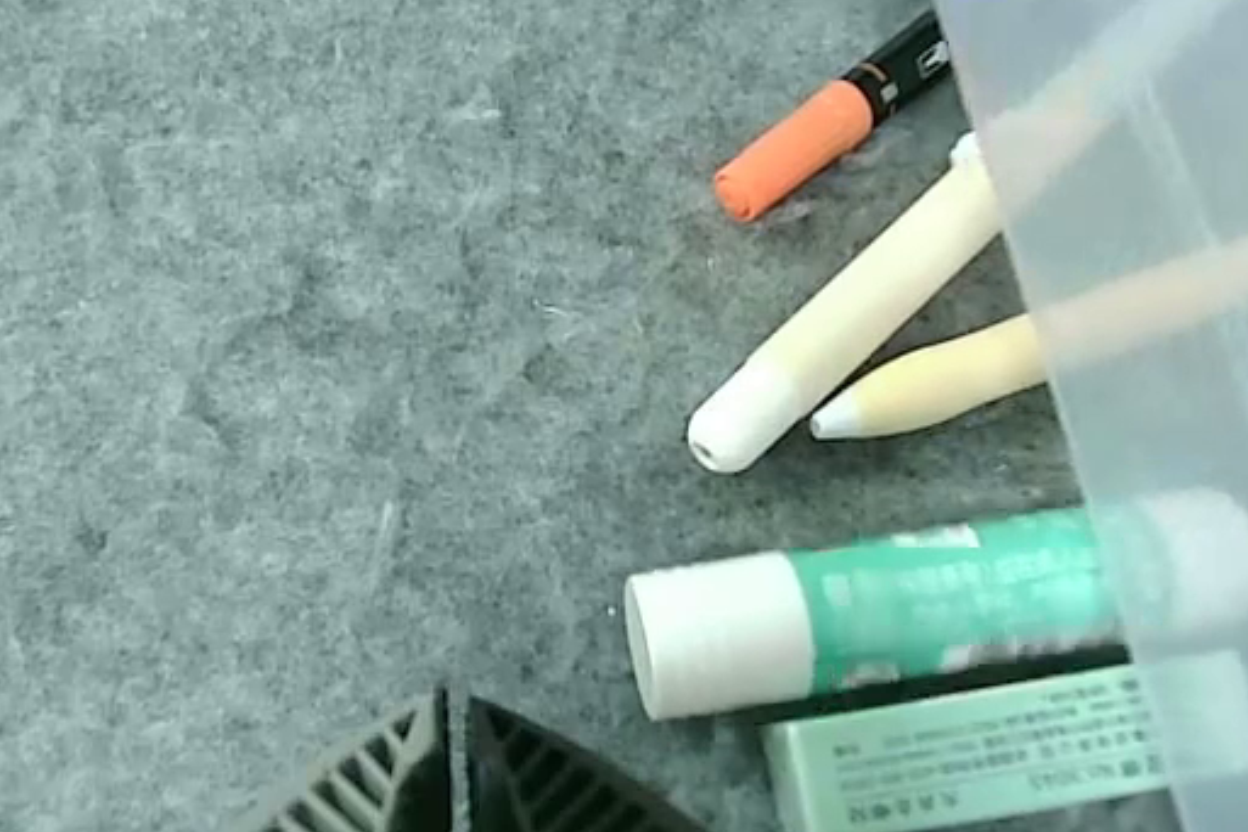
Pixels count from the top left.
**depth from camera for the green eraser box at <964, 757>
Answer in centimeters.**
13.5 cm

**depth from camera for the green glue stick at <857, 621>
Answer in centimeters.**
13.8 cm

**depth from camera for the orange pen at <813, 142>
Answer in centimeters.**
16.8 cm

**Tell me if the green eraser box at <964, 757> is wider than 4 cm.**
No

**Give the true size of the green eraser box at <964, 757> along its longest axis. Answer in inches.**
1.9 in

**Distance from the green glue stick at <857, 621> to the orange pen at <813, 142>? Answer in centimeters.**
7.7 cm

